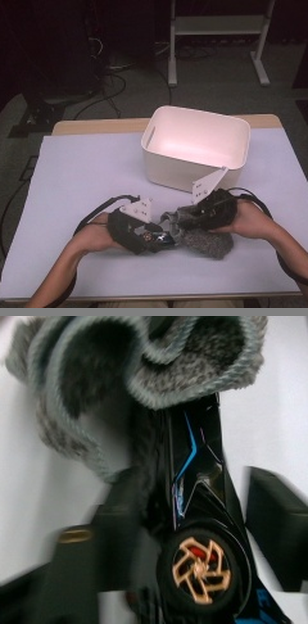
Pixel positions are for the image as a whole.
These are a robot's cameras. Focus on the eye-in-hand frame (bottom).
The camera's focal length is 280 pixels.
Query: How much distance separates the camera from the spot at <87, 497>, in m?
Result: 0.153 m
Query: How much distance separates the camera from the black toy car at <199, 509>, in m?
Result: 0.083 m
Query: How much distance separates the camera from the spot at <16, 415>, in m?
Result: 0.172 m
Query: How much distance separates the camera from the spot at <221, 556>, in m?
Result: 0.073 m
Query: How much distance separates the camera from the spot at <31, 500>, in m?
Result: 0.151 m
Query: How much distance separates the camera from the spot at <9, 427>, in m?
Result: 0.169 m
